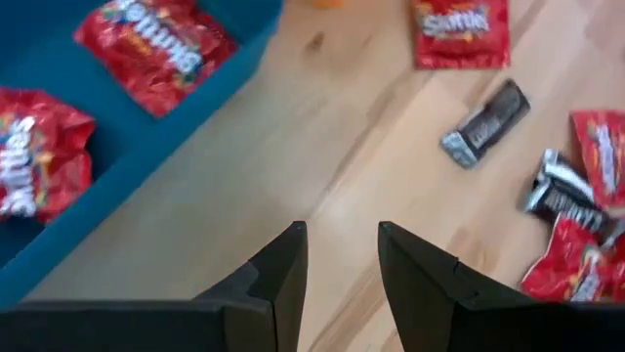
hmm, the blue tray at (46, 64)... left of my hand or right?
left
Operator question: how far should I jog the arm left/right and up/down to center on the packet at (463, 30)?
right 10.4 centimeters; up 8.0 centimeters
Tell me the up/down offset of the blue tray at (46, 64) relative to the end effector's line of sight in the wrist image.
up 5.6 centimeters
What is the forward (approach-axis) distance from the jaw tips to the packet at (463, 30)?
roughly 17.2 centimeters
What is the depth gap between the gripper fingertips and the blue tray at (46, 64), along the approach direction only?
roughly 10.8 centimeters
